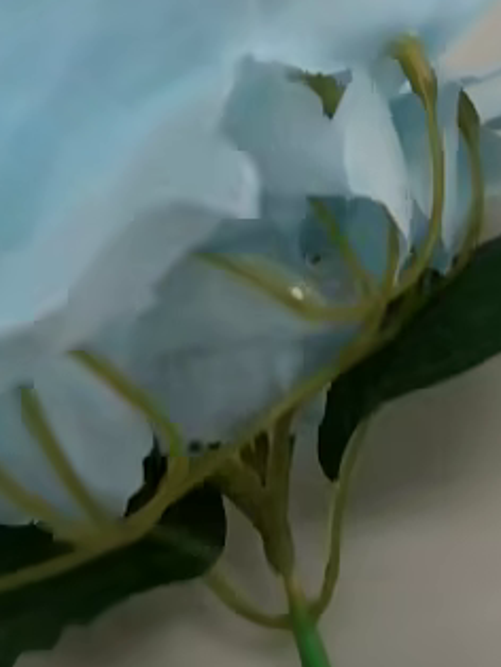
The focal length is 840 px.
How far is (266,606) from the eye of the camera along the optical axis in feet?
0.522

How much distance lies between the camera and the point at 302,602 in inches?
6.25

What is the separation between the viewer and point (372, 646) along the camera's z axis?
16.4 centimetres

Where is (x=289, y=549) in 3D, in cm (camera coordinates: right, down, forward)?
(0.7, 4.0, 15.7)

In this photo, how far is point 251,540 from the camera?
0.160 m

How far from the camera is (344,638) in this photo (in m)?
0.162

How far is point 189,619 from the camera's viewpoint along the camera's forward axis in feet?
0.508

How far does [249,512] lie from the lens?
0.494 feet

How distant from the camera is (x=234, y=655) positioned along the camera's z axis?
15.6 centimetres

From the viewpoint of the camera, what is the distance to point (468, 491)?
0.174m

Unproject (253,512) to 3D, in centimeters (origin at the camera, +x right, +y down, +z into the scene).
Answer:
(0.1, 3.2, 15.1)

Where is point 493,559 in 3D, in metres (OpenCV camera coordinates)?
(0.051, 0.047, 0.174)
